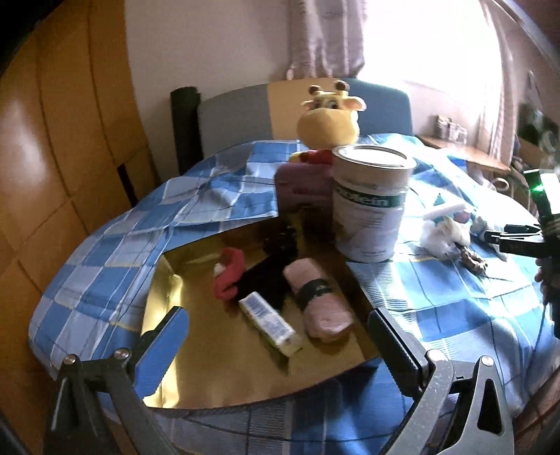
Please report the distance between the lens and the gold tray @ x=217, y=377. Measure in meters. 0.219 meters
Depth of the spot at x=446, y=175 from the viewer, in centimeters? 50.9 centimeters
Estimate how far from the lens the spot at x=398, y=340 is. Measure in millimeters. 75 millimeters
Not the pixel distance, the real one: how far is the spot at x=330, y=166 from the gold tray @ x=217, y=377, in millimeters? 375 millimeters
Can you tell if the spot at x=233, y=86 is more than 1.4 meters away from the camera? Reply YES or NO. NO
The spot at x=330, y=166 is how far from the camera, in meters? 0.361 meters
